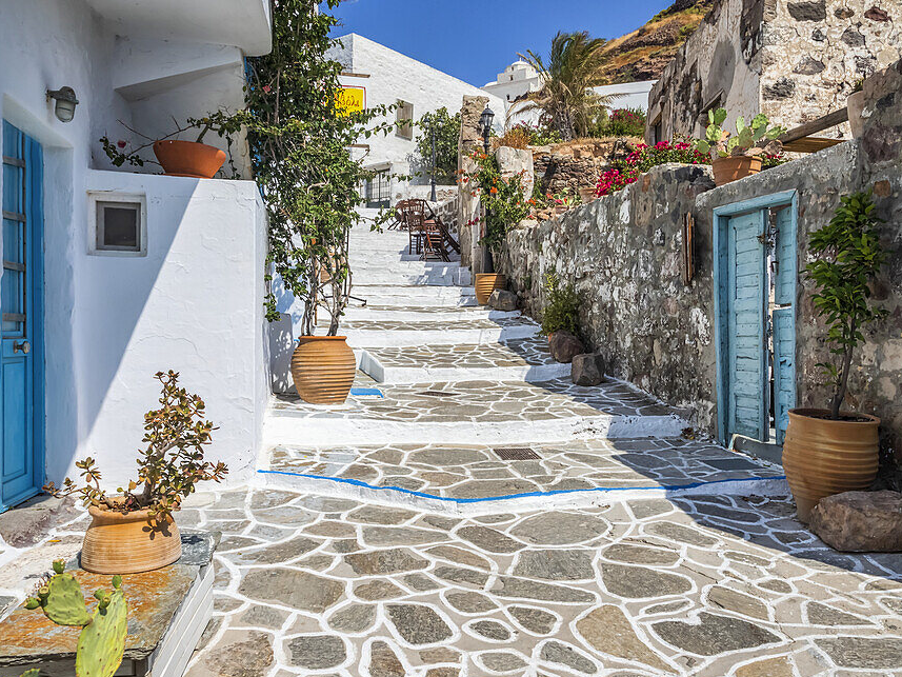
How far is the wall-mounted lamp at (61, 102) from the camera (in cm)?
407.8
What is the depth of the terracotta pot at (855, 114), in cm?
433.2
